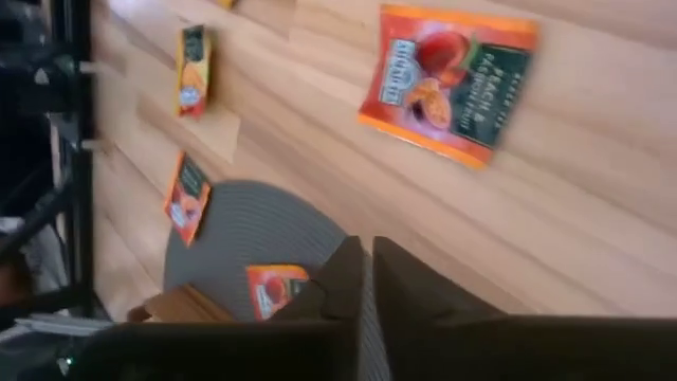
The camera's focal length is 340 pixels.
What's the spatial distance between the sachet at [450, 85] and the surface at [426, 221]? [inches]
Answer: 2.8 inches
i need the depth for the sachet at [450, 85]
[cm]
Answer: 16.6 centimeters
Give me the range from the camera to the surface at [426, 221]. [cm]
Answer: 18.9 centimeters
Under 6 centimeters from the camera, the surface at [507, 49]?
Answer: No
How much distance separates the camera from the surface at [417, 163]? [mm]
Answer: 187 millimeters
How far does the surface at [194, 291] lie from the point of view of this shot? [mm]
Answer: 361 millimeters
